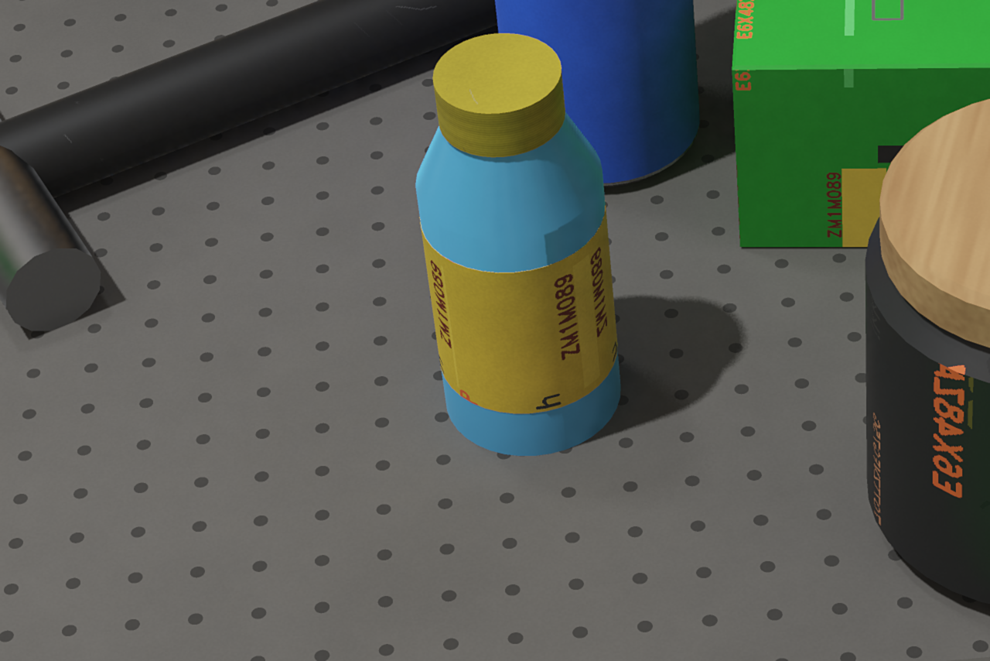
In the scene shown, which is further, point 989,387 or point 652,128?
point 652,128

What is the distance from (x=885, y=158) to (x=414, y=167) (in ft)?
0.454

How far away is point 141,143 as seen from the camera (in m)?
0.834

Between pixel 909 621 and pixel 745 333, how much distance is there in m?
0.106

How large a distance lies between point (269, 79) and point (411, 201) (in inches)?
2.20

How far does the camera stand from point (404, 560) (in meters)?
0.729

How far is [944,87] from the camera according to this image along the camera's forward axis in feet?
2.482

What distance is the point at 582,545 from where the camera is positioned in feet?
2.385

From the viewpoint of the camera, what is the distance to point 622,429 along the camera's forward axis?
2.476 feet

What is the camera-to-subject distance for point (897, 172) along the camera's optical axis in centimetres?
66.9

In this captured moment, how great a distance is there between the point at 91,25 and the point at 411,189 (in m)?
0.131

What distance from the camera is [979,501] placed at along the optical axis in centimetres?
67.2

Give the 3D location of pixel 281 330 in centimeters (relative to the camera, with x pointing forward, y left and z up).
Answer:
(79.3, 5.7, 0.0)

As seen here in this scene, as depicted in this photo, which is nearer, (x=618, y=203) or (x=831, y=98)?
(x=831, y=98)

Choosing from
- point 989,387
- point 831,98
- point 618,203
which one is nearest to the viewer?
point 989,387

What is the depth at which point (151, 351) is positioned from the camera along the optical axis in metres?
0.792

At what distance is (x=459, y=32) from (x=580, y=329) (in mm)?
165

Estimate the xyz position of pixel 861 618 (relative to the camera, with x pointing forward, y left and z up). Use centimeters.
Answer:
(70.2, -8.6, -6.7)

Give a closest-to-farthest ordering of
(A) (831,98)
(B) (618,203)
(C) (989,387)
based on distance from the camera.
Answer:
(C) (989,387) < (A) (831,98) < (B) (618,203)

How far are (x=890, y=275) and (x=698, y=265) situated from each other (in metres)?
0.139

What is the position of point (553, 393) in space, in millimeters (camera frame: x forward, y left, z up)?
(737, -14, -15)

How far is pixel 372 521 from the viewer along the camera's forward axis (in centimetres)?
73.9
